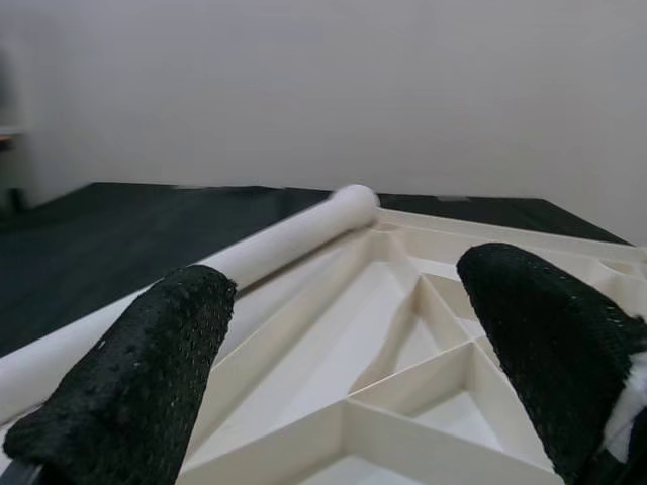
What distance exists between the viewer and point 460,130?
0.758 meters

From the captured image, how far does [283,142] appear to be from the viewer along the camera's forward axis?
2.505 feet

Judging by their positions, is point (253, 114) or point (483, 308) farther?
point (253, 114)

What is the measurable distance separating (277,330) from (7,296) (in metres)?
0.231

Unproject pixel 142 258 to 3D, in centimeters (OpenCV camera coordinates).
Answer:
(-18.4, 1.4, 40.6)

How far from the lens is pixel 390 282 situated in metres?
0.355

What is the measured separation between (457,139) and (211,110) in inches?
18.26

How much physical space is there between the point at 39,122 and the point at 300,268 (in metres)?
0.695

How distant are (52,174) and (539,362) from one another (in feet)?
2.924

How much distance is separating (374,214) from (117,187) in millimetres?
534

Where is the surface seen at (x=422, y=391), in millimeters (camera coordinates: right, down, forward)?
(53, 80, 219)

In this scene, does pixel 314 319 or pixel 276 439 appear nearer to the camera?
pixel 276 439

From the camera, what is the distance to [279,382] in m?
0.223

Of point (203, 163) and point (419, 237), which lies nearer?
point (419, 237)

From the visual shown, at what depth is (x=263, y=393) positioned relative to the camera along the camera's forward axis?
8.45 inches

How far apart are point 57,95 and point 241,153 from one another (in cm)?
34.7

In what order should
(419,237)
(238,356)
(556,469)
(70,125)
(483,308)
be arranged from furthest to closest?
(70,125) > (419,237) > (238,356) > (483,308) > (556,469)

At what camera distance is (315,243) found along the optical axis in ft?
1.127

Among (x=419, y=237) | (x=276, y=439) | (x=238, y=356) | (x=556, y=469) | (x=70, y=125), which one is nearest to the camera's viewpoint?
(x=556, y=469)

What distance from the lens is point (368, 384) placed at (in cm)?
23.4

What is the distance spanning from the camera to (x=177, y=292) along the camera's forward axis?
0.260ft

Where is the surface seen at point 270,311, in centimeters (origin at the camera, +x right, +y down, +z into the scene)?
(-3.7, 4.5, 27.2)

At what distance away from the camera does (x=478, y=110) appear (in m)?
0.751
